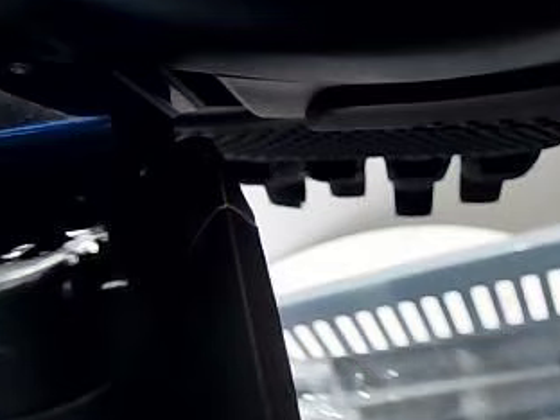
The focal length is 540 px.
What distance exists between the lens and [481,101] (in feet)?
0.214

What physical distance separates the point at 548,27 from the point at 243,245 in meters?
0.045

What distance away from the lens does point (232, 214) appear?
7.3 centimetres

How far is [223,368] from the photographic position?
0.067 metres

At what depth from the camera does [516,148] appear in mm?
82

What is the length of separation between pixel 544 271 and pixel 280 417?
1.032 ft

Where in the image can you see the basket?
(490, 315)

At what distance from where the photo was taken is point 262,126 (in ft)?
0.241

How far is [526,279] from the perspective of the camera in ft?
1.165

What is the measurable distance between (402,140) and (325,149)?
0.012m

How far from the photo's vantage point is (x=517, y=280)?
1.145ft

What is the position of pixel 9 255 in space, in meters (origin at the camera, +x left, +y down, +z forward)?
(0.027, 0.005, 0.056)

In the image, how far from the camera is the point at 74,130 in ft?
0.199

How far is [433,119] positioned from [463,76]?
1.2 cm

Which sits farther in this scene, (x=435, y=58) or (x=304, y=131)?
(x=304, y=131)

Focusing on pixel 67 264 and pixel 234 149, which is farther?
pixel 234 149

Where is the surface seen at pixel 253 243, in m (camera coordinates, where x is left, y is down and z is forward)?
(0.004, 0.005, 0.078)
